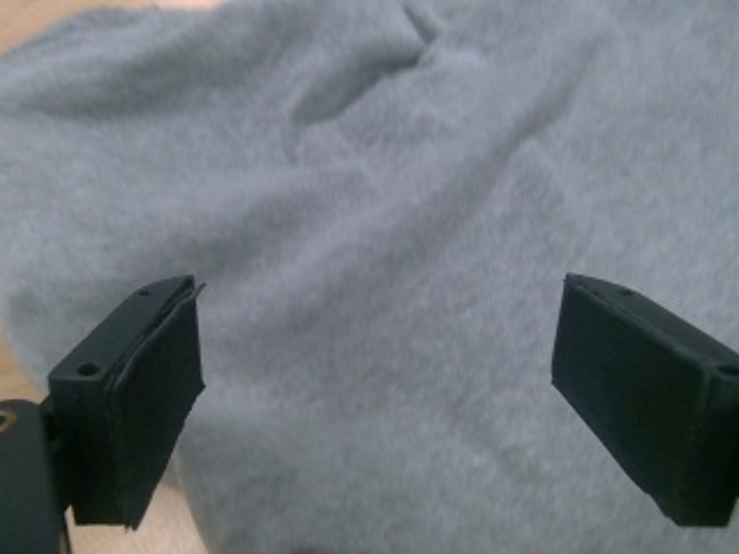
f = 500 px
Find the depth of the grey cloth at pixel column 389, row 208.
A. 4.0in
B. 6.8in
B
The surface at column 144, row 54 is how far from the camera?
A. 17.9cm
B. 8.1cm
A
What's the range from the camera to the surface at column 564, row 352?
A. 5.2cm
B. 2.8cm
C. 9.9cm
C
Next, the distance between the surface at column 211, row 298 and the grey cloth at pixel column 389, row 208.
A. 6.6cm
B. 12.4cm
A
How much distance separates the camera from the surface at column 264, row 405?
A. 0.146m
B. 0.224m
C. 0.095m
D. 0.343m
A
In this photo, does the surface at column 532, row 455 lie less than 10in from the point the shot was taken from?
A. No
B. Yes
B
